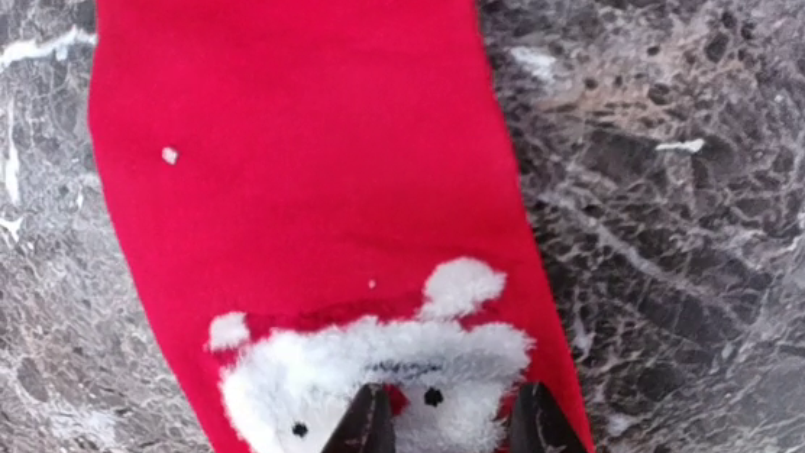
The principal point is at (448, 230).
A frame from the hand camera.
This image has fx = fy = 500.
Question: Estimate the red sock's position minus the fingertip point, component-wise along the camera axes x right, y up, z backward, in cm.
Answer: -2.4, 3.9, 0.1

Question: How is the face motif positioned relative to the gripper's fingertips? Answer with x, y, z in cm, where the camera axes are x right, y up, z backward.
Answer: -3.1, 0.0, -0.8

